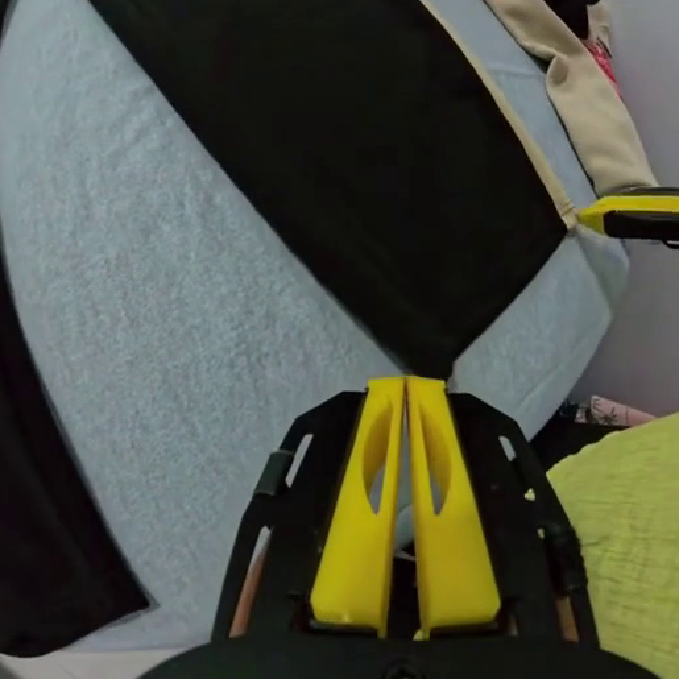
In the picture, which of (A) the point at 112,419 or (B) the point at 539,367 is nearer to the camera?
(A) the point at 112,419

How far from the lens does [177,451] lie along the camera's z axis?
215 mm

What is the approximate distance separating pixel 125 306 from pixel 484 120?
1.195 feet

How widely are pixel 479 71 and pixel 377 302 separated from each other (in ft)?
0.994

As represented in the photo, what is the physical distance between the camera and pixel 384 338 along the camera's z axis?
27.3cm

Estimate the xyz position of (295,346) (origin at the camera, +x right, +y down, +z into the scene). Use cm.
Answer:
(-2.9, 0.4, 25.0)

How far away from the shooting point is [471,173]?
320mm

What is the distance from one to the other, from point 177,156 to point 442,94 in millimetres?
250

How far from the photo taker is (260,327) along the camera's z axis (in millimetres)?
244

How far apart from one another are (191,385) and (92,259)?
0.106 metres

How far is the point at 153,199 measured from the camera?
23.0cm

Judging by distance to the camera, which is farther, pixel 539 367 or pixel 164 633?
pixel 539 367

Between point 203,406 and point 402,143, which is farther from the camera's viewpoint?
point 402,143

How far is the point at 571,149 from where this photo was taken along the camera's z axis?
40.2 centimetres

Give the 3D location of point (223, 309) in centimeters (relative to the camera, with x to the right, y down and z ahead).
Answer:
(-7.5, -2.0, 23.8)

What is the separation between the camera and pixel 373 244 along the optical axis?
27.7cm

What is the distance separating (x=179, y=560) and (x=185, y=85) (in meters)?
0.332

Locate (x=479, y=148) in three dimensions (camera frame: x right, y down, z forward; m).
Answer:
(0.130, -0.193, 0.327)

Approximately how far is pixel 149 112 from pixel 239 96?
2.66 inches

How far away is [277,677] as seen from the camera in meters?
0.041

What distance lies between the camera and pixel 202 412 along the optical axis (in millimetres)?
225
